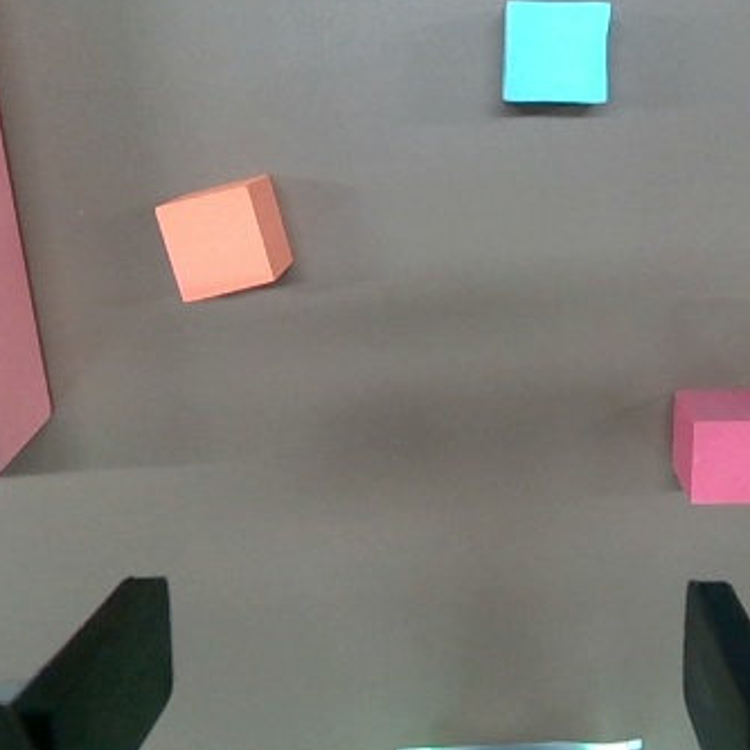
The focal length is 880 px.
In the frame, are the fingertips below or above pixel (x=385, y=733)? above
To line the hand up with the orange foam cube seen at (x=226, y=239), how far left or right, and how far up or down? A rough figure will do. left 15 cm; up 5 cm
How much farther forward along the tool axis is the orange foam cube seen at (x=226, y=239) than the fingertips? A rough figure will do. 38 cm
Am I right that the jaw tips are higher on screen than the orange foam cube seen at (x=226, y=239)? no
